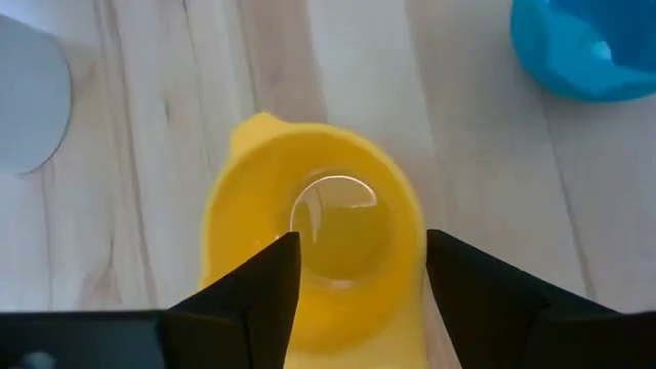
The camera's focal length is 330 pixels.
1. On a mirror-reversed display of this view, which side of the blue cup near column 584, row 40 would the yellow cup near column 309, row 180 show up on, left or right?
right
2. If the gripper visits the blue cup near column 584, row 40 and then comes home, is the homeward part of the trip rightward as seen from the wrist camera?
no
